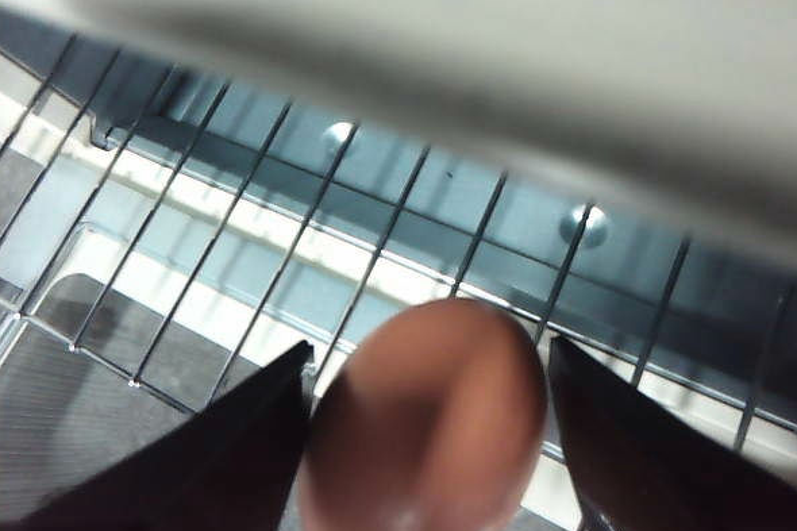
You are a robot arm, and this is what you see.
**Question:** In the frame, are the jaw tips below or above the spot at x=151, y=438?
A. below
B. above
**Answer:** B

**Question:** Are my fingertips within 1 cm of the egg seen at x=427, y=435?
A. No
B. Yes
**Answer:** A

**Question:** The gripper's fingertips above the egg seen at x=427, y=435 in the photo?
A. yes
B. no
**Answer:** A

